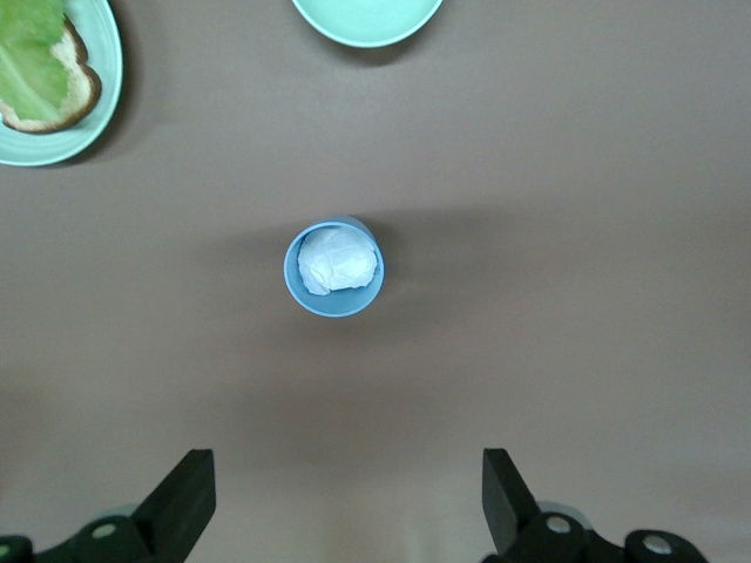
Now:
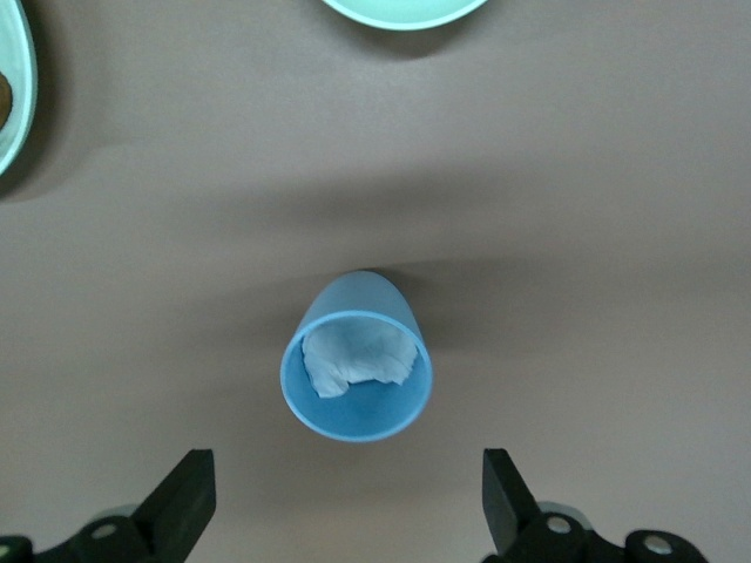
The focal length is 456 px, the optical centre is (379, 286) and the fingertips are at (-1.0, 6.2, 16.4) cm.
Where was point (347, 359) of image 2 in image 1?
[329, 271]
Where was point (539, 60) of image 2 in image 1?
[463, 67]
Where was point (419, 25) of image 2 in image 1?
[379, 43]
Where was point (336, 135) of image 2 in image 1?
[324, 118]
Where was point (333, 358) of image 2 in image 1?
[319, 270]
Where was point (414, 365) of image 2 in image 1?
[375, 272]
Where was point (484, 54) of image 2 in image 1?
[425, 63]
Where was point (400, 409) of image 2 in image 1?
[365, 299]
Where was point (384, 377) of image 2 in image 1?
[355, 284]
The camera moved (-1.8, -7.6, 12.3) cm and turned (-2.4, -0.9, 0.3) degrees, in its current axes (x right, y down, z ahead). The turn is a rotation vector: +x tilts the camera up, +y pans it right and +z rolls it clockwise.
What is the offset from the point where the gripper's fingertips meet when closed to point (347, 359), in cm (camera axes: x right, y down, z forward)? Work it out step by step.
In image 1: (329, 271)
Lens distortion: small
Without the rotation = (329, 271) rotated by (2.4, 0.9, -0.3) degrees = (336, 252)
Parallax in y = 252 − 359 = -107 px
Pixels from centre = 252 − 286 = -34 px
Depth = (focal length × move down − pixels from centre × move ahead) / parallax = (456 × (-7.6) − (-34) × 12.3) / (-107) = (-3465.6 − (-418.2)) / (-107) = -3047.4 / (-107) = 28.5 cm
Right of the camera = (x − centre x) × depth / focal length = (347 − 379) × 28.5 / 456 = -2.0 cm
Down from the camera = (y − centre y) × depth / focal length = (359 − 286) × 28.5 / 456 = 4.6 cm
Offset = (right, down, depth) − fingertips = (-2.0, 4.6, 28.5) − (-1.0, 6.2, 16.4) = (-1.0, -1.6, 12.1) cm
Between the fingers? no
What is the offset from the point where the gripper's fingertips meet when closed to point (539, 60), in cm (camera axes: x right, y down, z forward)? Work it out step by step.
In image 1: (463, 67)
Lens distortion: small
Without the rotation = (463, 67) rotated by (2.4, 0.9, -0.3) degrees = (471, 42)
Parallax in x = 471 − 539 = -68 px
Pixels from centre = 471 − 379 = 92 px
Depth = (focal length × move right − pixels from centre × move ahead) / parallax = (456 × (-1.8) − 92 × 12.3) / (-68) = (-820.8 − 1131.6) / (-68) = -1952.4 / (-68) = 28.7 cm
Right of the camera ≈ 10.2 cm
Down from the camera ≈ -14.4 cm
Offset = (right, down, depth) − fingertips = (10.2, -14.4, 28.7) − (-1.0, 6.2, 16.4) = (11.2, -20.6, 12.3) cm
Between the fingers? no
